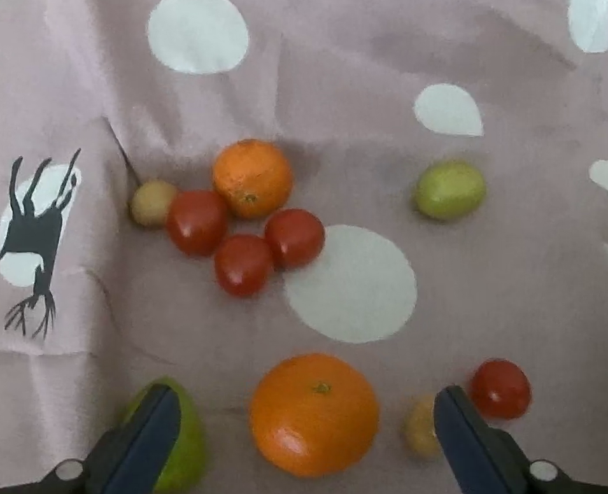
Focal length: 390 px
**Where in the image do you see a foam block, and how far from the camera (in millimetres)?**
I don't see the foam block anywhere in the frame.

**what is distance between the point at (154, 10) and the point at (450, 119)
(in millimetres)**
Roughly 224 millimetres in a straight line.

**How far into the scene is the large orange, counting from the camera? (in millimetres)**
Maybe 112 millimetres.

**For this image, determine the depth of the point at (163, 252). (in millimetres)**
Around 185 millimetres.

**how far the green fruit near (451, 190) from the point at (269, 378)
(in millimetres)**
About 147 millimetres.

